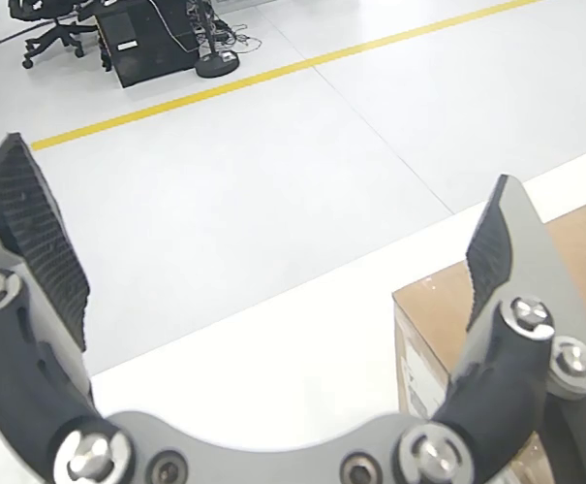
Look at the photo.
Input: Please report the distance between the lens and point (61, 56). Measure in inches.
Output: ~118.4 in
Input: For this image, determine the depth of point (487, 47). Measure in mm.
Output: ~2159 mm
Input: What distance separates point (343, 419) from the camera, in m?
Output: ~0.456 m
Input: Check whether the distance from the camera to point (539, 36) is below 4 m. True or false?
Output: true
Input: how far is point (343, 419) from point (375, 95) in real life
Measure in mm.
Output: ~1788 mm
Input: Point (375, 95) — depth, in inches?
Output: ~79.4 in
